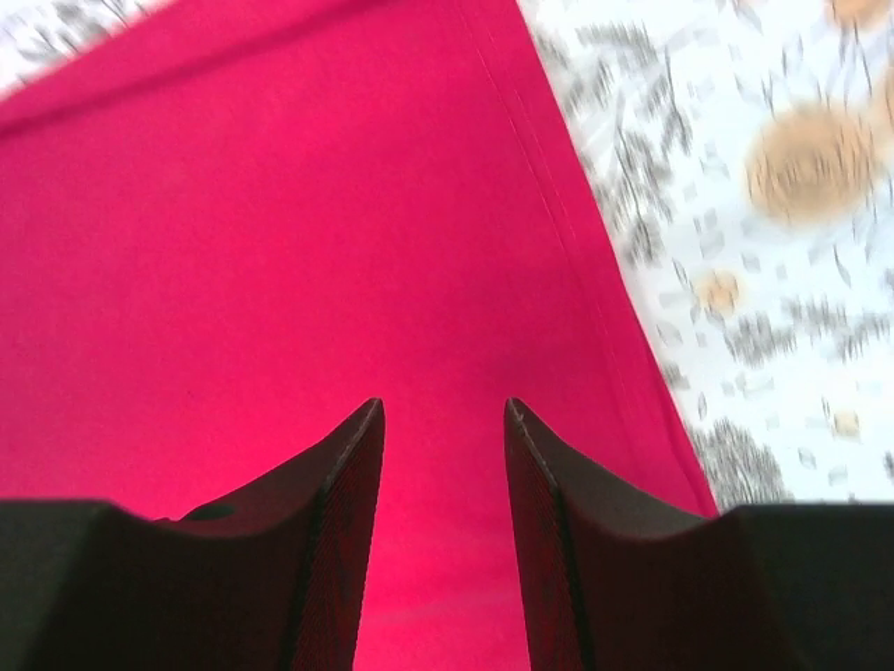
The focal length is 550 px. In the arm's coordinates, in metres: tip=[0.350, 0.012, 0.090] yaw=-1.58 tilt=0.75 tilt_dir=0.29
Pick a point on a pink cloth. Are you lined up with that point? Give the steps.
Pink cloth: at (281, 213)
Spot straight below the gripper: (499, 355)
Offset right in the picture ≈ -0.099 m
Offset up in the picture ≈ 0.060 m
Picture right, in the arm's axes = (cos(yaw), sin(yaw)) = (cos(-1.58), sin(-1.58)) = (-0.009, -1.000)
Picture up, in the arm's axes = (-sin(yaw), cos(yaw)) = (1.000, -0.009)
Move = offset right * picture right + offset up * picture up = -0.099 * (-0.009, -1.000) + 0.060 * (1.000, -0.009) = (0.061, 0.098) m
Target = tip + move = (0.350, 0.012) + (0.061, 0.098) = (0.411, 0.110) m
Distance to move = sqrt(0.061^2 + 0.098^2) = 0.115 m
Lined up (within 0.02 m)? 0.115 >= 0.02, so no
